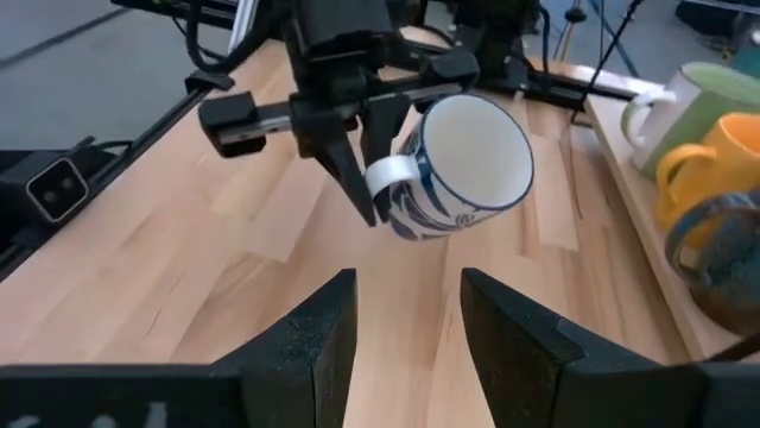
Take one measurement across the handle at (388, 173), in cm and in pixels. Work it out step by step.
True size ≈ 3.3 cm
Opposite edges: (367, 182), (416, 162)
Size in the image = √((416 - 367)² + (182 - 162)²) = 53 px
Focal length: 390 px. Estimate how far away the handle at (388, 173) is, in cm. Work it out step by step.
Distance = focal length × true size / size in the image = 390 × 3.3 / 53 = 24.3 cm
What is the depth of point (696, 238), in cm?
31.1
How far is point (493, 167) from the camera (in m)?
0.246
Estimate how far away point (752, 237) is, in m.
0.254
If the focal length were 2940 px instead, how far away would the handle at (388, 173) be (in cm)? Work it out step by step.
Distance = focal length × true size / size in the image = 2940 × 3.3 / 53 = 183.1 cm
